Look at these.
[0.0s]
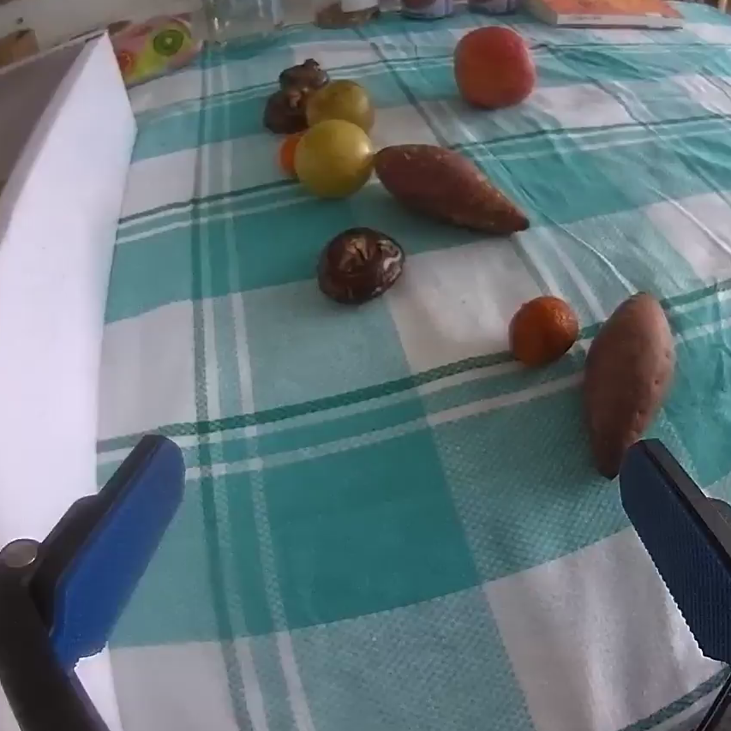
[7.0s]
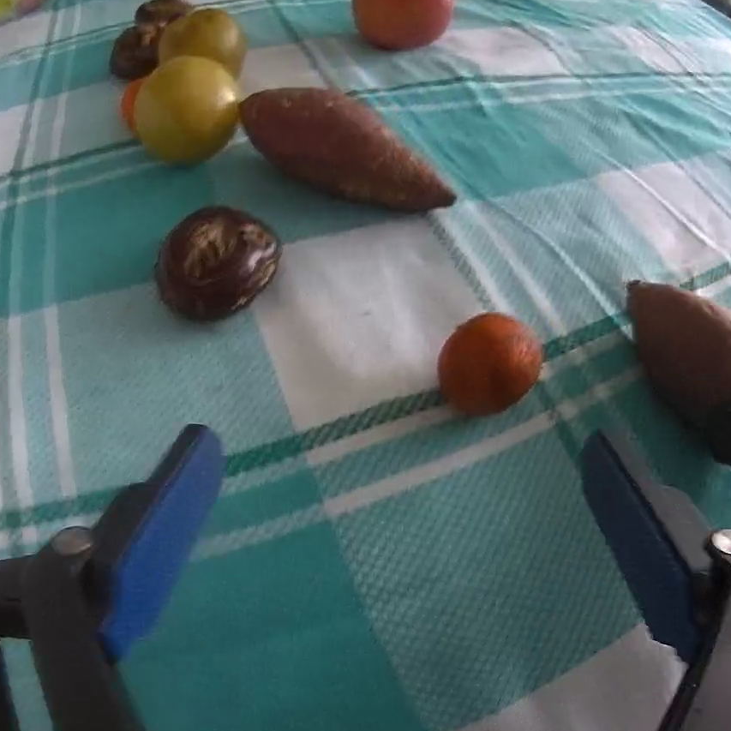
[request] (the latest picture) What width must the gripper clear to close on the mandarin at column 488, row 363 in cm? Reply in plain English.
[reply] Probably around 3.4 centimeters.
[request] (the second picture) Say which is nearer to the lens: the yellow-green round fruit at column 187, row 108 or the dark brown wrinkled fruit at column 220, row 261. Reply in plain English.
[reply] The dark brown wrinkled fruit is the nearer one.
